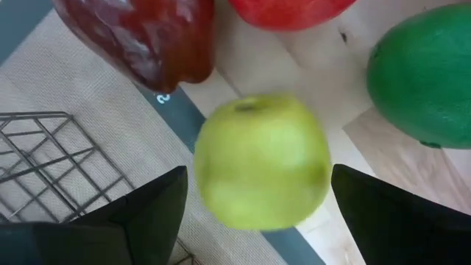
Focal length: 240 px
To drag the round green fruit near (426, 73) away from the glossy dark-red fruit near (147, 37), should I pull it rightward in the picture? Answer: Yes.
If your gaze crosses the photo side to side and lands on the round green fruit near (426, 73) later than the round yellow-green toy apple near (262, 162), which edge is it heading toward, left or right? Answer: Right.
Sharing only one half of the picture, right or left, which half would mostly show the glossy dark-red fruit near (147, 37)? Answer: Left.
